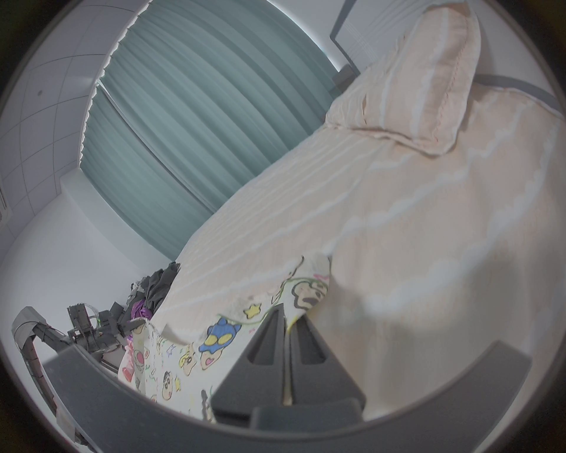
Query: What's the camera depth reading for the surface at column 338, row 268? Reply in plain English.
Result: The depth of the surface at column 338, row 268 is 12.8 centimetres.
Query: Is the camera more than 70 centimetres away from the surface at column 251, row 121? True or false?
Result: True.
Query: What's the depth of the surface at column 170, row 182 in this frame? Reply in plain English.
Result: Along the camera's viewing axis, the surface at column 170, row 182 is 142.0 centimetres out.
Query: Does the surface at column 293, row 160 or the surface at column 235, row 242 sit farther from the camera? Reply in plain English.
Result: As for the surface at column 293, row 160 and the surface at column 235, row 242, the farther away is the surface at column 293, row 160.
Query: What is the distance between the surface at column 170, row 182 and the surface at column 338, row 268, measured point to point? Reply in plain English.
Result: The real-world distance between the surface at column 170, row 182 and the surface at column 338, row 268 is approximately 190.8 centimetres.
